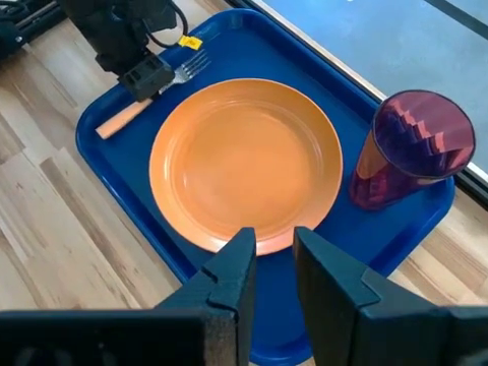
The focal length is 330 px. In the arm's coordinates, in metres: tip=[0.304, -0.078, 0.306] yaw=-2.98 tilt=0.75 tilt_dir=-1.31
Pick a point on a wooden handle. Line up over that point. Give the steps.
Wooden handle: pixel (110, 127)
Where the gripper would land: (279, 296)
Offset right in the image ~ -0.237 m
Offset up in the image ~ 0.234 m
Image right, in the arm's axes = (cos(yaw), sin(yaw)) = (cos(-2.98), sin(-2.98)) = (-0.987, -0.161)
Image up, in the arm's axes = (-sin(yaw), cos(yaw)) = (0.161, -0.987)
Move = offset right * image right + offset up * image up = -0.237 * (-0.987, -0.161) + 0.234 * (0.161, -0.987) = (0.272, -0.193) m
Target = tip + move = (0.304, -0.078) + (0.272, -0.193) = (0.576, -0.271) m
Distance to move = sqrt(0.272**2 + (-0.193)**2) = 0.334 m
Lined up before moving (within 0.02 m)? 0.334 >= 0.02, so no
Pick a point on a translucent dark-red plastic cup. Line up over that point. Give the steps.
Translucent dark-red plastic cup: pixel (419, 143)
Where the gripper would land: (279, 296)
Offset right in the image ~ 0.130 m
Offset up in the image ~ 0.120 m
Image right, in the arm's axes = (cos(yaw), sin(yaw)) = (cos(-2.98), sin(-2.98)) = (-0.987, -0.161)
Image up, in the arm's axes = (-sin(yaw), cos(yaw)) = (0.161, -0.987)
Move = offset right * image right + offset up * image up = 0.130 * (-0.987, -0.161) + 0.120 * (0.161, -0.987) = (-0.109, -0.139) m
Target = tip + move = (0.304, -0.078) + (-0.109, -0.139) = (0.195, -0.217) m
Distance to move = sqrt((-0.109)**2 + (-0.139)**2) = 0.177 m
Lined up before moving (within 0.02 m)? 0.177 >= 0.02, so no
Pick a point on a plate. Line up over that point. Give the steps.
Plate: pixel (245, 159)
Where the gripper would land: (279, 296)
Offset right in the image ~ -0.039 m
Offset up in the image ~ 0.181 m
Image right, in the arm's axes = (cos(yaw), sin(yaw)) = (cos(-2.98), sin(-2.98)) = (-0.987, -0.161)
Image up, in the arm's axes = (-sin(yaw), cos(yaw)) = (0.161, -0.987)
Move = offset right * image right + offset up * image up = -0.039 * (-0.987, -0.161) + 0.181 * (0.161, -0.987) = (0.068, -0.172) m
Target = tip + move = (0.304, -0.078) + (0.068, -0.172) = (0.372, -0.250) m
Distance to move = sqrt(0.068**2 + (-0.172)**2) = 0.185 m
Lined up before moving (within 0.02 m)? 0.185 >= 0.02, so no
